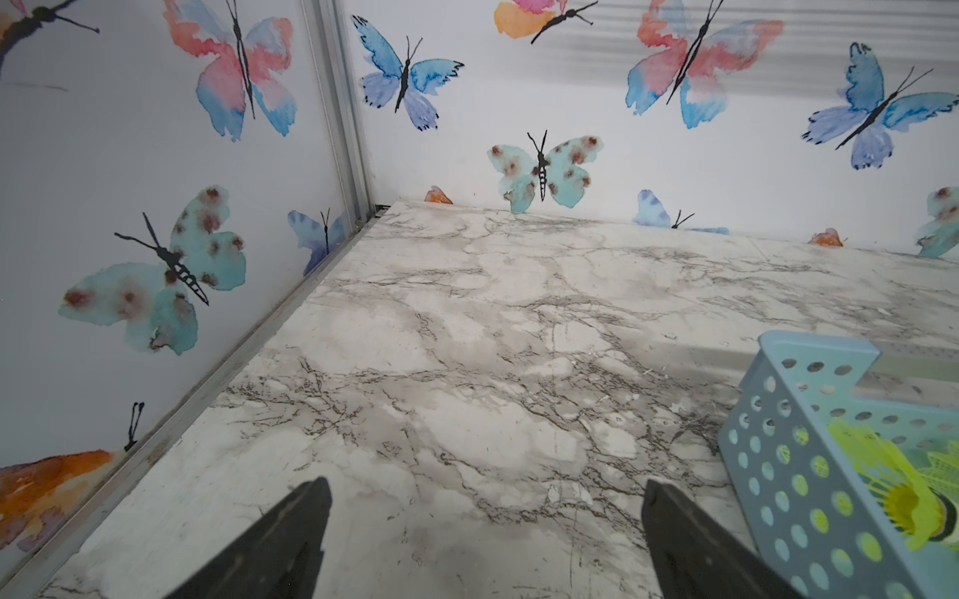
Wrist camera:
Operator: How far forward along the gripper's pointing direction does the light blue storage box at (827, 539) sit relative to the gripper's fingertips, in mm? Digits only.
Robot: 25
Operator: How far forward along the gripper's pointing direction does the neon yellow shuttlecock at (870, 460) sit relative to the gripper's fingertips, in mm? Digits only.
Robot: 84
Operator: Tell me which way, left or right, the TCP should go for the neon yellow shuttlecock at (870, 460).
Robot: right
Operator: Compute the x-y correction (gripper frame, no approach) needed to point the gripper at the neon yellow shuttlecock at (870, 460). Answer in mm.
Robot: right 242; down 88
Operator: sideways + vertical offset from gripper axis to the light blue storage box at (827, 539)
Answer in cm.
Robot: right 15.0; down 6.4
